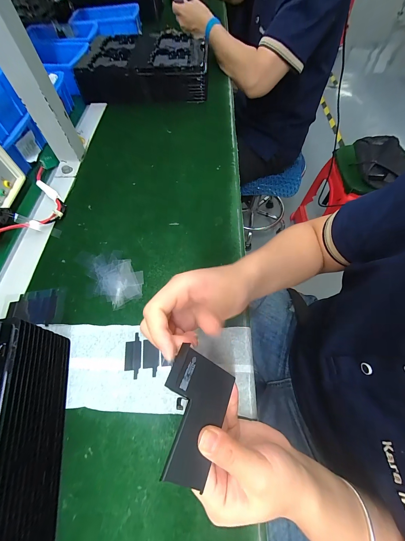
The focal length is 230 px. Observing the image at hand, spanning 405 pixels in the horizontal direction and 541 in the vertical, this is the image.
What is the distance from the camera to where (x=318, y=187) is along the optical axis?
1.133m

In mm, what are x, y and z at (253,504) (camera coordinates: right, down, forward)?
(35, 158, 155)

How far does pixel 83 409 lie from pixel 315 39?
0.836m

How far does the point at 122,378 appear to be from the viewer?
0.838 feet

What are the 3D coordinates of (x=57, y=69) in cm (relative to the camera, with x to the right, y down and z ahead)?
(-30.7, -42.7, 48.5)

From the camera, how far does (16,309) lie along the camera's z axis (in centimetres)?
29.6

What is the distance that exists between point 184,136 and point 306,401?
21.62 inches

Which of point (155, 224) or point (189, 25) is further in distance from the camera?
point (189, 25)

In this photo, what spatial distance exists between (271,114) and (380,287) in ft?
2.146

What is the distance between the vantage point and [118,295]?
304mm

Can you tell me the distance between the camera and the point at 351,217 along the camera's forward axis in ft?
0.910

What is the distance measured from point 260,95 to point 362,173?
470 mm

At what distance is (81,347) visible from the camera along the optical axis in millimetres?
272

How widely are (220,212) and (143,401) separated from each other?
0.278m

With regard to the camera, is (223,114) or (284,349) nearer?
(284,349)

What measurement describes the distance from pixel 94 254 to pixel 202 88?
0.450m

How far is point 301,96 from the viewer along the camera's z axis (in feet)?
2.084

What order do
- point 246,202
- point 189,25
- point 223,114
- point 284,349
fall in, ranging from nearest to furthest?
point 284,349 → point 223,114 → point 189,25 → point 246,202

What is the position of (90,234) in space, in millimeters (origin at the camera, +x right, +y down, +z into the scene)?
(-173, -56, 353)

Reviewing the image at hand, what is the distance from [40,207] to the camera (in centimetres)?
38.6

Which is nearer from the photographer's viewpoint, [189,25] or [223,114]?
[223,114]

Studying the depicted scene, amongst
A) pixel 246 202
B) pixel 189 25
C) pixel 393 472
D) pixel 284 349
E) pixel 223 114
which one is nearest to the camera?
pixel 393 472

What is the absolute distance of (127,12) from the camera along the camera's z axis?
2.083ft
